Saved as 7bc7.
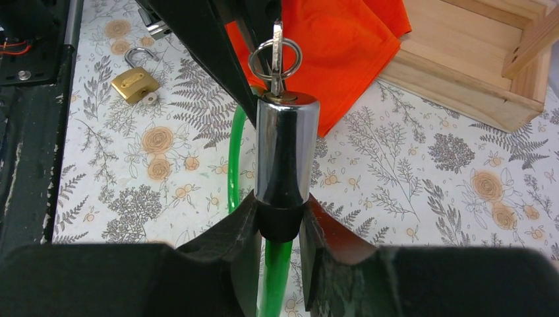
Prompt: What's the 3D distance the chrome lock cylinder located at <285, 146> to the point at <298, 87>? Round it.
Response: 0.32 m

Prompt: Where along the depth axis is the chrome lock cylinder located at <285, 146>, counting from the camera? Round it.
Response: 0.10 m

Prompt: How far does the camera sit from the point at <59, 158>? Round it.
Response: 0.35 m

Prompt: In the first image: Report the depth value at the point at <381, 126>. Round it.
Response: 0.39 m

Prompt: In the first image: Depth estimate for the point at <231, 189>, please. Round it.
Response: 0.34 m

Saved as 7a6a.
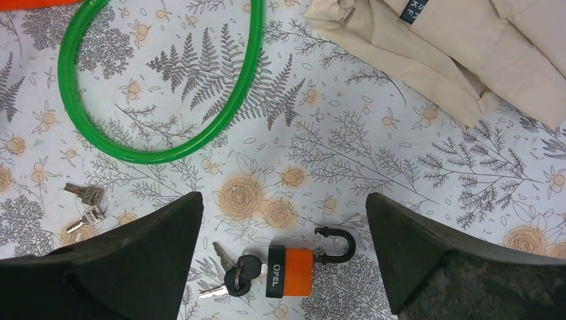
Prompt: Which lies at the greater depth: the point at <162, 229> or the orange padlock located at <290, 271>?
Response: the orange padlock located at <290, 271>

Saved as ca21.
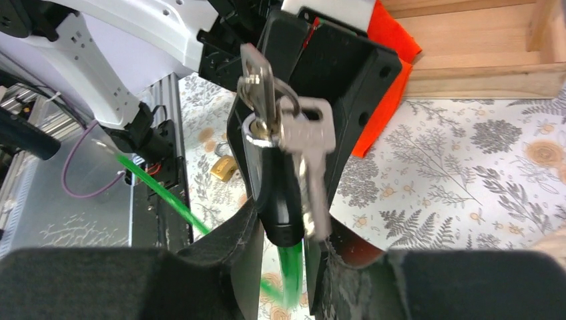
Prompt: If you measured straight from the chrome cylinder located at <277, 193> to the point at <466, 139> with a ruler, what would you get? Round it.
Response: 0.41 m

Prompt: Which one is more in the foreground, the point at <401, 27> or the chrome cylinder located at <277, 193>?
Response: the chrome cylinder located at <277, 193>

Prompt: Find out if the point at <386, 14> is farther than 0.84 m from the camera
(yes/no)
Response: no

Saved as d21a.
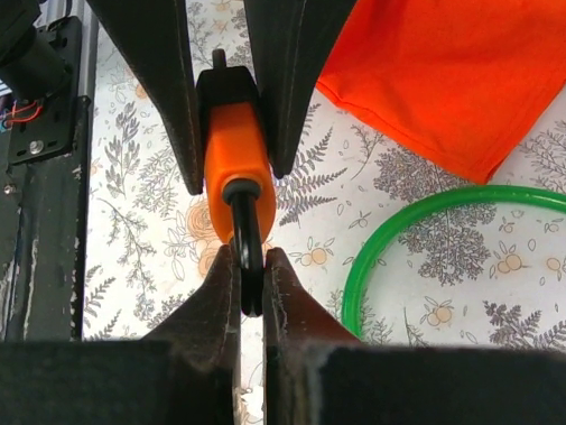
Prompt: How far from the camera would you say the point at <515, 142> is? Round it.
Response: 0.37 m

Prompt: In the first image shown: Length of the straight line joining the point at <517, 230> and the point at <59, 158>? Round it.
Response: 0.57 m

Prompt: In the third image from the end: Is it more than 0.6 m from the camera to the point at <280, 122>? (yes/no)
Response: no

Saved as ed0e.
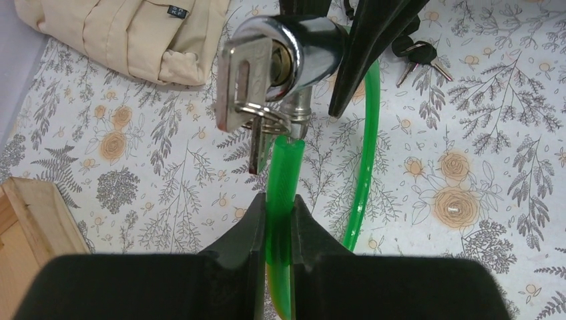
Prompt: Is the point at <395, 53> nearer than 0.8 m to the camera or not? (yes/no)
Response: yes

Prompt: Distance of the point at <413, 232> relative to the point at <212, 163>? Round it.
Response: 0.23 m

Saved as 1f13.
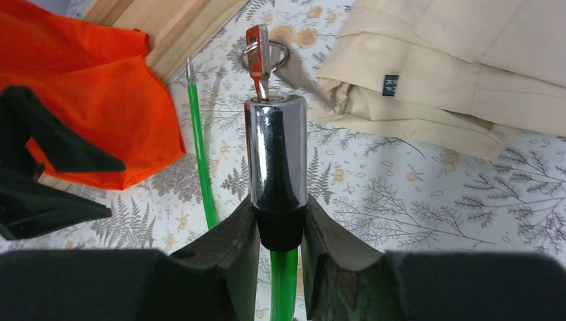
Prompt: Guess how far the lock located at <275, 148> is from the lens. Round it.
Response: 0.11 m

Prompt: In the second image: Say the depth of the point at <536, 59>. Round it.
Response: 0.24 m

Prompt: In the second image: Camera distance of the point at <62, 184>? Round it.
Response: 0.29 m

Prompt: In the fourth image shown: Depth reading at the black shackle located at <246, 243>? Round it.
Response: 0.13 m

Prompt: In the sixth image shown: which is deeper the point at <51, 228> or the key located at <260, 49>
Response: the point at <51, 228>

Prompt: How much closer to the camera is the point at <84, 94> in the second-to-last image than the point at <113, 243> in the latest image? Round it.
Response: 0.09 m

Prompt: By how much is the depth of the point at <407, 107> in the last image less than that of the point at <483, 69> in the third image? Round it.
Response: 0.11 m

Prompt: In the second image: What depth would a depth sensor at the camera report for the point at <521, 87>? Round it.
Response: 0.24 m

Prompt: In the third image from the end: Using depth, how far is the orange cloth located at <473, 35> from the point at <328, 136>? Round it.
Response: 0.14 m

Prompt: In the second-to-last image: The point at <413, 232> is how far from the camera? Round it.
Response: 0.28 m

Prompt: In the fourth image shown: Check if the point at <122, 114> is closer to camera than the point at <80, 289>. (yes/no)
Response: no

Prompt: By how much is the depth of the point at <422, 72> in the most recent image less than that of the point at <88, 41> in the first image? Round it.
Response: 0.14 m

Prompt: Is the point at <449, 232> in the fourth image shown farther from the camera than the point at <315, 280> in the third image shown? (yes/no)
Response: yes

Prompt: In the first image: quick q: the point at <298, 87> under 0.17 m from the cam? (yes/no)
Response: no

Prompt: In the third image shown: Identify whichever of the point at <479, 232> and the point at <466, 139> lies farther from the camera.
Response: the point at <466, 139>

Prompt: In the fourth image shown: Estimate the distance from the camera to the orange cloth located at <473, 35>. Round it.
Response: 0.39 m

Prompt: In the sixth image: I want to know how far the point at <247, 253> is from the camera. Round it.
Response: 0.09 m

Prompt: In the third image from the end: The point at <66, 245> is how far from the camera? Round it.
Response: 0.42 m

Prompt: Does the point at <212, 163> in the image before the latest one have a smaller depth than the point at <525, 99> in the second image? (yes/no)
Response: no

